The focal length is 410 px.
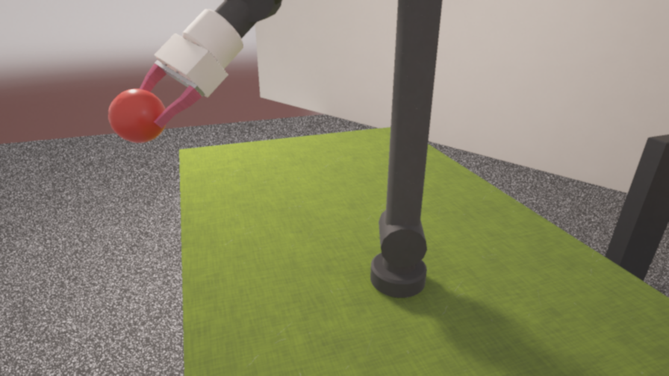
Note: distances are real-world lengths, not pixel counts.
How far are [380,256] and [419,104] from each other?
11.04 inches

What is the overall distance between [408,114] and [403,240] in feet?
0.622

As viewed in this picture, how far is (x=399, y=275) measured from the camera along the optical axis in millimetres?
652

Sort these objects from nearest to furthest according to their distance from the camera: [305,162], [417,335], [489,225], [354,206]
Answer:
1. [417,335]
2. [489,225]
3. [354,206]
4. [305,162]

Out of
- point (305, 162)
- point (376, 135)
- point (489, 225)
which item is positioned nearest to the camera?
point (489, 225)

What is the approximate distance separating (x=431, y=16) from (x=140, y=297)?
1919mm

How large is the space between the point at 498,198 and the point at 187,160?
2.724ft

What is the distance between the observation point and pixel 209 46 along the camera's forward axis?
576 millimetres

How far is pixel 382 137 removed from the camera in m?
1.341

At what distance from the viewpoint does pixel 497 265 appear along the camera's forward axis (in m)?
0.733

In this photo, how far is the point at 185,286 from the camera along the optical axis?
678 mm

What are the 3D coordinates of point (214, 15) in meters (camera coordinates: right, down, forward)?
(-0.168, -0.243, 0.579)

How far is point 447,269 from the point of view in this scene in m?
0.723

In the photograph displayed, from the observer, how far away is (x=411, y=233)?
0.607 metres

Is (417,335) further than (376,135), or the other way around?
(376,135)

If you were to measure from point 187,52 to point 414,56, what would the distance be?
313mm

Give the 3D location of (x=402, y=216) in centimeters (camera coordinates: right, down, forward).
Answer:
(10.1, 4.2, 60.8)

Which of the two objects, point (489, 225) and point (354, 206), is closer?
point (489, 225)

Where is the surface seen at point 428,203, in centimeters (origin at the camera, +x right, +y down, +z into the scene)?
(21.6, 3.5, 94.1)

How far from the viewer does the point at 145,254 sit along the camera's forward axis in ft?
7.362

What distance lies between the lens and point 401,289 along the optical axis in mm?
644

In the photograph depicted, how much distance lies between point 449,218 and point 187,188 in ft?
2.032
